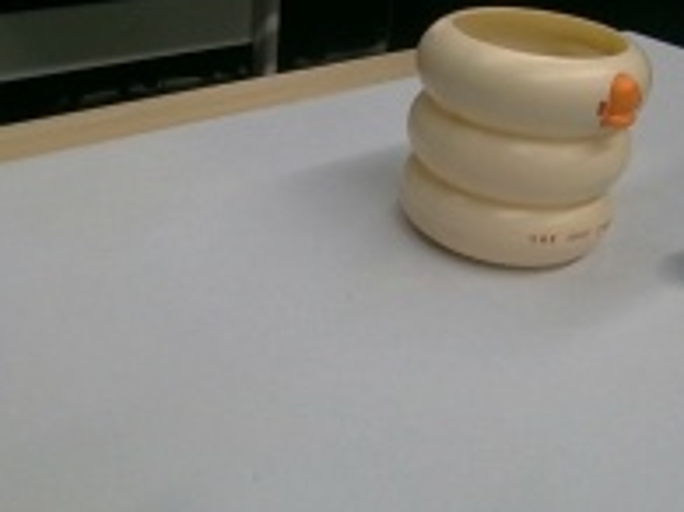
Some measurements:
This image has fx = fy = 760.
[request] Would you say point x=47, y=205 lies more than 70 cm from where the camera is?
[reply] No.
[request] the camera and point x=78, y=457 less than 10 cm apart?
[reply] No.
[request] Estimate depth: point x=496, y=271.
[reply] 35.8 cm.
